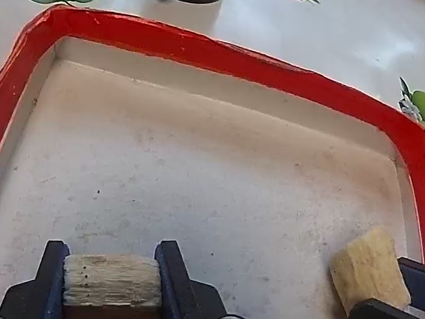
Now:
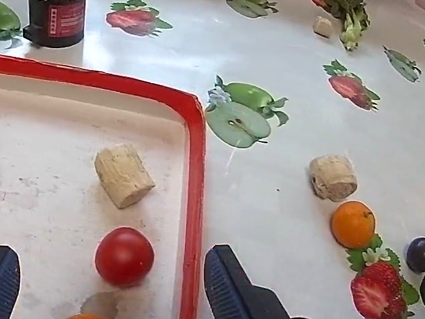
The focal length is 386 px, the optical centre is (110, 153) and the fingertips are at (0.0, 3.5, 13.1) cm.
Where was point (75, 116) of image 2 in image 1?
[253, 141]
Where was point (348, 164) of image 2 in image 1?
out of view
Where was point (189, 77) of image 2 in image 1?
[375, 78]
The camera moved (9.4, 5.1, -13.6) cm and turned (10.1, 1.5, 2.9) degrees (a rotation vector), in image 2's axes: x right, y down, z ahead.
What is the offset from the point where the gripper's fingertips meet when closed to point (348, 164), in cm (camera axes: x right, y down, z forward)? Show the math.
Same point in image 1: out of view, so can't triangulate
Depth by eye ≈ 25.7 cm
Right of the camera ≈ 18.3 cm
Down from the camera ≈ 0.9 cm
Offset = (right, down, depth) - fingertips = (18.3, 0.9, 25.7) - (0.0, 3.5, 13.1) = (18.3, -2.6, 12.6) cm
Is that point where the fingertips would close? no
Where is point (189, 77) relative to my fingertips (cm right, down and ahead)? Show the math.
Same point in image 1: (375, 78)
Lens distortion: too large to triangulate
Depth by eye ≈ 35.8 cm
Right of the camera ≈ 7.5 cm
Down from the camera ≈ -7.2 cm
Offset = (right, down, depth) - fingertips = (7.5, -7.2, 35.8) - (0.0, 3.5, 13.1) = (7.5, -10.7, 22.7) cm
Is that point where the fingertips would close? no
